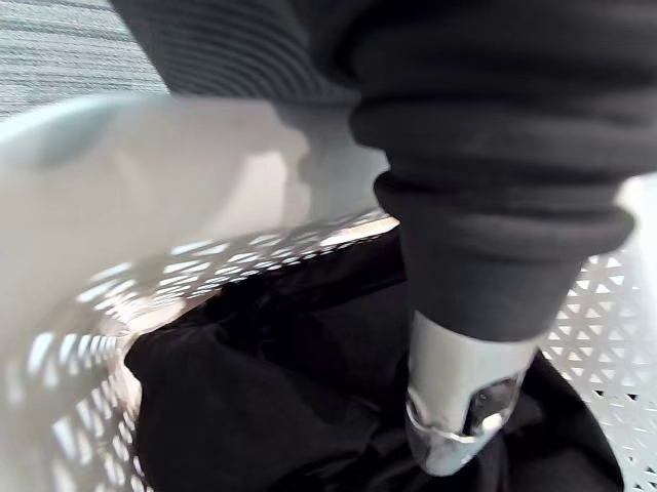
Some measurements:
1. Could you check which is nearer to the camera, pixel x=594, y=285 or pixel x=546, y=464?
pixel x=546, y=464
2. Depth difference? pixel x=616, y=358 vs. pixel x=583, y=477. (in cm)
3.3
3. Is it pixel x=545, y=53 or pixel x=519, y=357 that's closer to the camera?
pixel x=545, y=53
4. Is pixel x=452, y=150 less than 7 cm away from where the picture was taken?
yes
5. Say how far pixel x=519, y=357 is from pixel x=452, y=150. (in cm)
4.5
